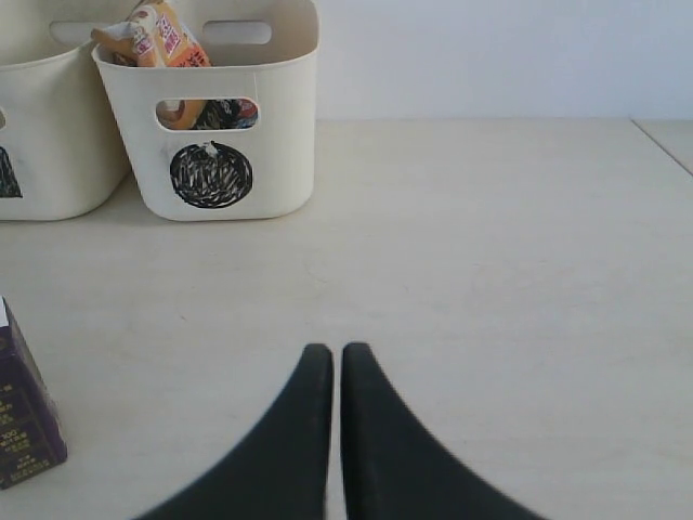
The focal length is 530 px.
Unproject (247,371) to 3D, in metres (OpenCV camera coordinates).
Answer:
(-0.063, 0.086, 0.345)

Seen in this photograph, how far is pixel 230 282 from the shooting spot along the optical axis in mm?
417

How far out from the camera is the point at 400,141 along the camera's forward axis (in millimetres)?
623

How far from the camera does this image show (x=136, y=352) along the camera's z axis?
35.8 cm

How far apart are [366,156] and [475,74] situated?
17.3 cm

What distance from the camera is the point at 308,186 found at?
493 mm

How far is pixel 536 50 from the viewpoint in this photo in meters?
0.619

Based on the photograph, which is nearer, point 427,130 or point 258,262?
point 258,262

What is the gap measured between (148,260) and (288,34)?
0.300 meters

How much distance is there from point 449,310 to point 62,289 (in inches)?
11.54

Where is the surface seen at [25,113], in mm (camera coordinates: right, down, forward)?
(-245, -95, 413)

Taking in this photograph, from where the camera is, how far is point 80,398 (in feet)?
1.079

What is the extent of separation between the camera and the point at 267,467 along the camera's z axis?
0.070 m

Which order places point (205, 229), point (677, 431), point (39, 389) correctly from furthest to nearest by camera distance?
point (205, 229)
point (677, 431)
point (39, 389)

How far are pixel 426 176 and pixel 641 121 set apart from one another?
1.021 ft

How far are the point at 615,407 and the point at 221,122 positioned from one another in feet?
1.280

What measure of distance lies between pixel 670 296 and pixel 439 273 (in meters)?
0.170

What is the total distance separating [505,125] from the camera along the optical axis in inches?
25.80

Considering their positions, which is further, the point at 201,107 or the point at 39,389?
the point at 201,107

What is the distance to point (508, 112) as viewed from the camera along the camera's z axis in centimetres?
66.4

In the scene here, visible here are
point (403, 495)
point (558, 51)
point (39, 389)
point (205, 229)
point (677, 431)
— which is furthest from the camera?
point (558, 51)

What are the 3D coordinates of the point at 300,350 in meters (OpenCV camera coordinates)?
(-0.030, 0.076, 0.358)

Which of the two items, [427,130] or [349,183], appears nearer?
[349,183]
